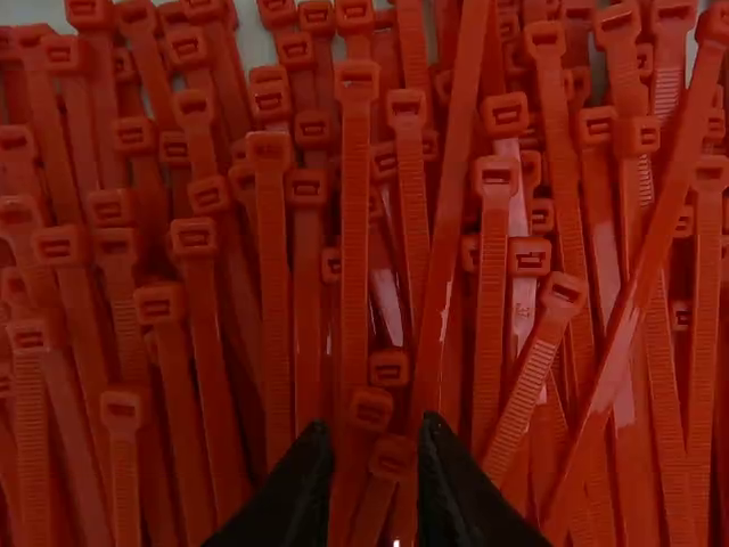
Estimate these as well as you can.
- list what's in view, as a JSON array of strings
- ["red-orange cable ties", "black gripper fingers", "pale background surface"]
- Please report the distance between the lens and the surface at (545,81). Tell me briefly.
- I'd estimate 4.0 inches.
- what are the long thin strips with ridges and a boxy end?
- They look like cable ties.
- Estimate the distance between the camera and the surface at (23,220). Tell me briefly.
- Looks like 3.6 inches.
- Looking at this photo, what's the depth of the square locking heads near (355,80)? Tell me briefly.
- Looks like 3.8 inches.
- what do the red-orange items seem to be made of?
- They seem to be made of plastic, probably nylon.
